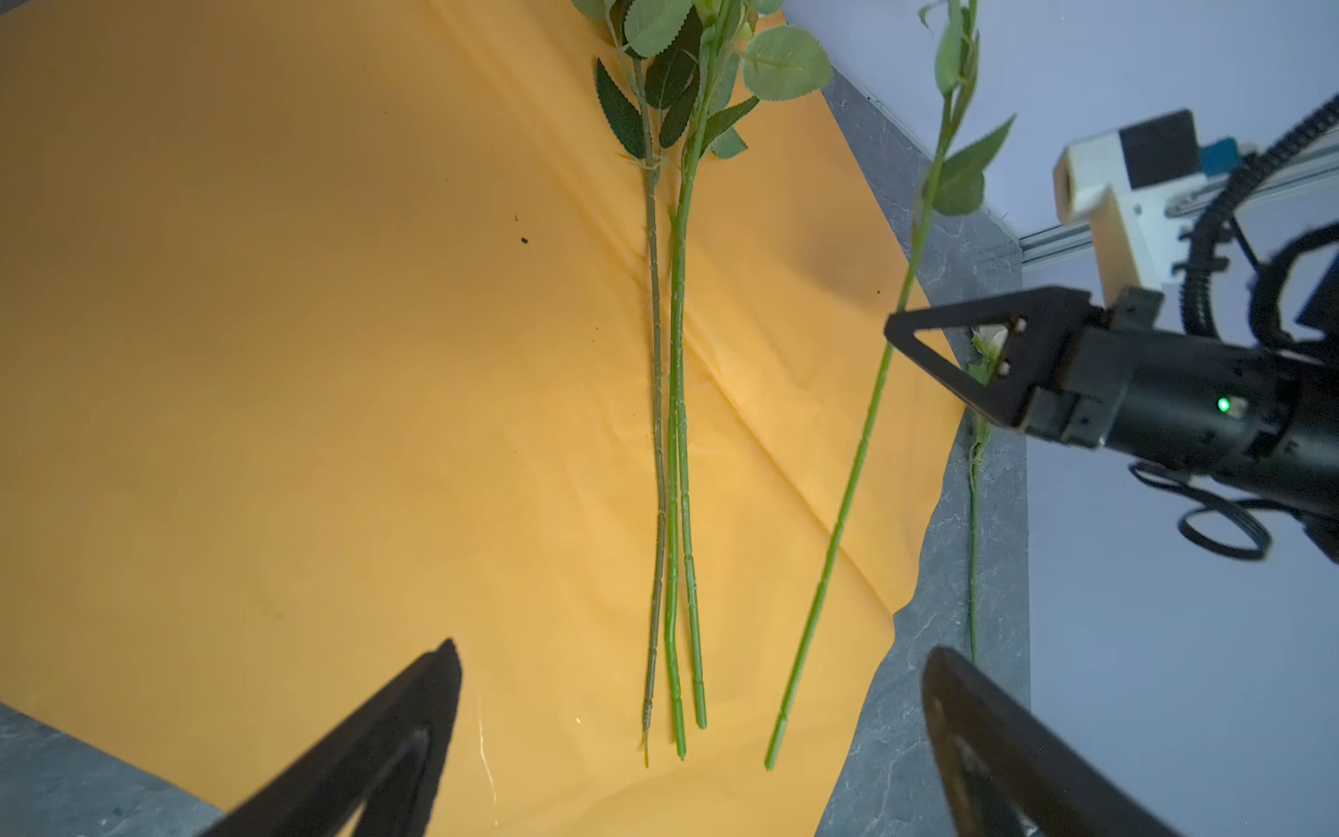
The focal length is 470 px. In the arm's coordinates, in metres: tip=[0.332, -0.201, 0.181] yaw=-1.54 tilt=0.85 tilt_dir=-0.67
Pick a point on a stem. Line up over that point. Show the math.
Stem: at (788, 704)
Spot straight below the gripper: (468, 569)
Gap right in the picture ≈ 0.218 m
Gap up in the picture ≈ -0.108 m
Picture right, in the arm's axes = (cos(yaw), sin(yaw)) = (cos(-1.54), sin(-1.54)) = (0.031, -1.000)
Picture up, in the arm's axes = (-sin(yaw), cos(yaw)) = (1.000, 0.031)
Move = gap right × picture right + gap up × picture up = 0.218 × (0.031, -1.000) + (-0.108) × (1.000, 0.031) = (-0.101, -0.221) m
Target = tip + move = (0.332, -0.201) + (-0.101, -0.221) = (0.231, -0.422) m
Length of the move = √((-0.101)² + (-0.221)²) = 0.243 m
Lined up before moving (within 0.02 m)? 0.243 ≥ 0.02, so no
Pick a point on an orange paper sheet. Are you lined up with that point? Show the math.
Orange paper sheet: at (328, 356)
Spot straight below the gripper: (468, 569)
Gap right in the picture ≈ -0.061 m
Gap up in the picture ≈ 0.088 m
Picture right, in the arm's axes = (cos(yaw), sin(yaw)) = (cos(-1.54), sin(-1.54)) = (0.031, -1.000)
Picture up, in the arm's axes = (-sin(yaw), cos(yaw)) = (1.000, 0.031)
Move = gap right × picture right + gap up × picture up = -0.061 × (0.031, -1.000) + 0.088 × (1.000, 0.031) = (0.086, 0.064) m
Target = tip + move = (0.332, -0.201) + (0.086, 0.064) = (0.418, -0.137) m
Length of the move = √(0.086² + 0.064²) = 0.107 m
Lined up (within 0.02 m)? 0.107 ≥ 0.02, so no
